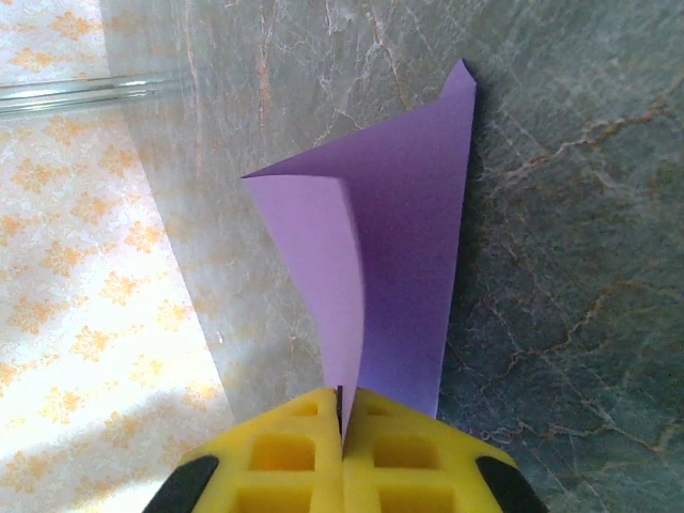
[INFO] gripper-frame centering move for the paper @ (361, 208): right 3 millimeters and up 40 millimeters
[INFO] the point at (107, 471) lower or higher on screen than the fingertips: lower
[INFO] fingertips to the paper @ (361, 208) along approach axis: 22 millimeters
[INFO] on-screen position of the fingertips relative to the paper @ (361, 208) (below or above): below
